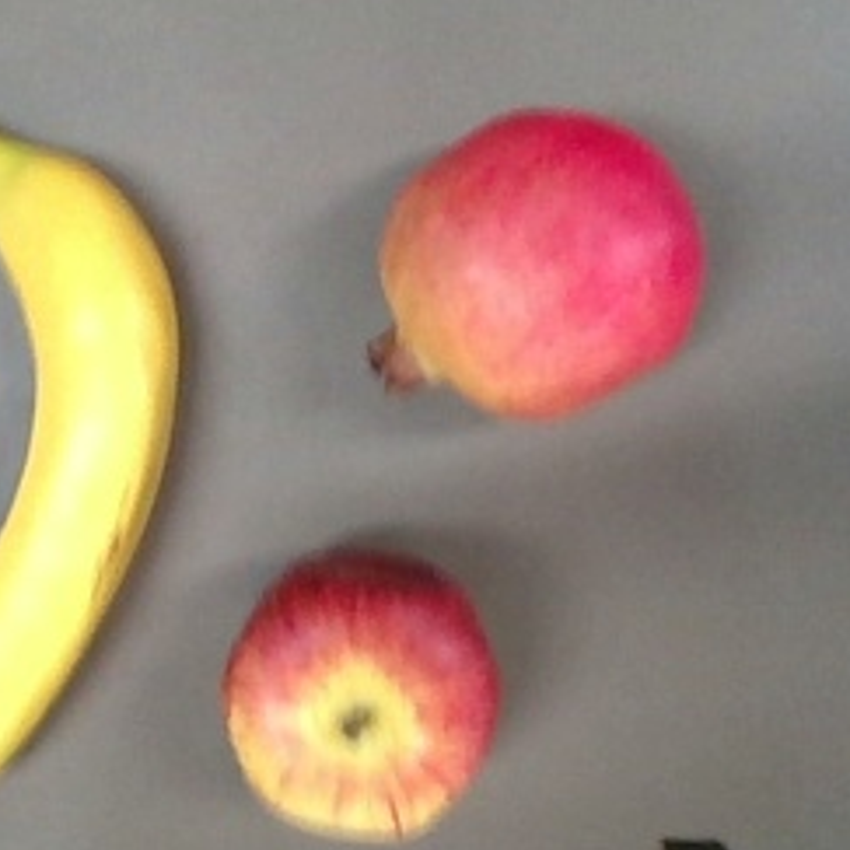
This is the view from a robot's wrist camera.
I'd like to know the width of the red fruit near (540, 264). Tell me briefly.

Just about 3.1 in.

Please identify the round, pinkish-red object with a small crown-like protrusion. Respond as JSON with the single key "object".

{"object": "pomegranate"}

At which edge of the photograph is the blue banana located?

Left edge, but the banana is yellow.

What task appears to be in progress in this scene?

The task appears to involve handling fruit laid out on a grey surface, although no action is visibly under way.

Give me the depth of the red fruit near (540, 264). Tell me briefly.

Approximately 12.0 in.

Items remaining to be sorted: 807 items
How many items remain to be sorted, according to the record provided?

807 items

